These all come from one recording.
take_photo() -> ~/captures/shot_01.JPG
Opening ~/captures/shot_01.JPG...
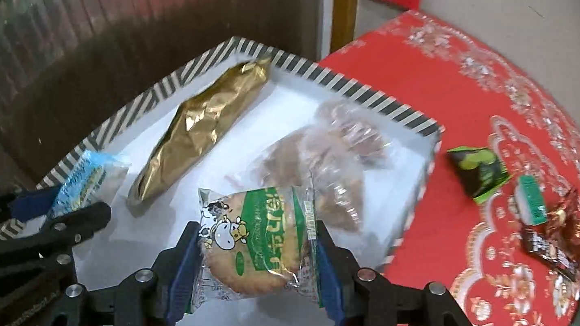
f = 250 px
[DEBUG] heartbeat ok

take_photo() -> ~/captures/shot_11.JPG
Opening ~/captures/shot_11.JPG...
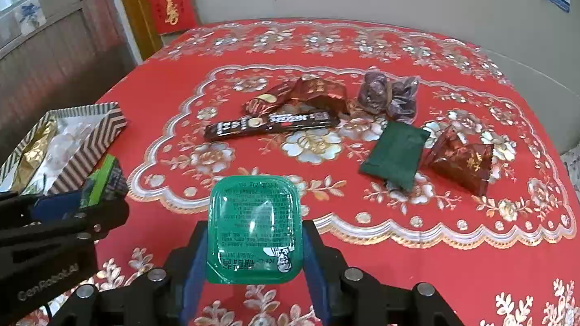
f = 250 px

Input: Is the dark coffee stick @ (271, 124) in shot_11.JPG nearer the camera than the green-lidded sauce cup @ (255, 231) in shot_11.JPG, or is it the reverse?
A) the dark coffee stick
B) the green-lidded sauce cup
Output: B
